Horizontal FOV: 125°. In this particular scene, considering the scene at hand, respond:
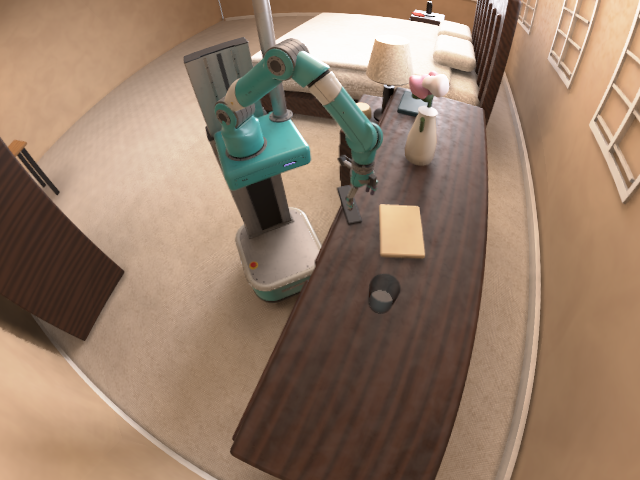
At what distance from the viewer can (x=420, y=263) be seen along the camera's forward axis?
0.850m

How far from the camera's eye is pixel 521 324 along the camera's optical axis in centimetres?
142.4

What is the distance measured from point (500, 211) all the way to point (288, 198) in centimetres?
158.0

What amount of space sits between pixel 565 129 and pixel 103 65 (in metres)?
6.459

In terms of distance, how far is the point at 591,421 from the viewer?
60.9cm

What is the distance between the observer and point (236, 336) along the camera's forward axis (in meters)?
1.539

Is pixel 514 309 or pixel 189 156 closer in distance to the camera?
pixel 514 309

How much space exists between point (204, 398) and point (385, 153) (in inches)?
59.68

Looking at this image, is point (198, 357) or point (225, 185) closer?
point (198, 357)

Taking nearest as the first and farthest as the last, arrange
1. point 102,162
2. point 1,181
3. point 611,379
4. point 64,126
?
point 611,379, point 1,181, point 102,162, point 64,126

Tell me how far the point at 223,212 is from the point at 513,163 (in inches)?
97.92

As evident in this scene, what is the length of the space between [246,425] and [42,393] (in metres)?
1.086

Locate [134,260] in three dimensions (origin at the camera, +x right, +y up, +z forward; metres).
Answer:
(-1.374, -0.152, 1.868)

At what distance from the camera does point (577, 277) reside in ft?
3.537

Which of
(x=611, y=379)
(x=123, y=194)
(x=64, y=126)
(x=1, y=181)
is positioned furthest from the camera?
(x=64, y=126)

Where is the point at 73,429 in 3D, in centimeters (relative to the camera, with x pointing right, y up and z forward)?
(-100.3, -77.1, 70.7)

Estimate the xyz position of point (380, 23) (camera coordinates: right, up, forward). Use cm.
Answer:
(71.4, 255.5, 275.1)

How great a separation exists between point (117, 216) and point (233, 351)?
1.663m

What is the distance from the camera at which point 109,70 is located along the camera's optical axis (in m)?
3.760

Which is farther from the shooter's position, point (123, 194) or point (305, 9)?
point (305, 9)

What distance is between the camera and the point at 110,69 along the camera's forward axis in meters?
3.770

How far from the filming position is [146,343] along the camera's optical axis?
1521mm

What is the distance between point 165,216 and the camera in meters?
2.077
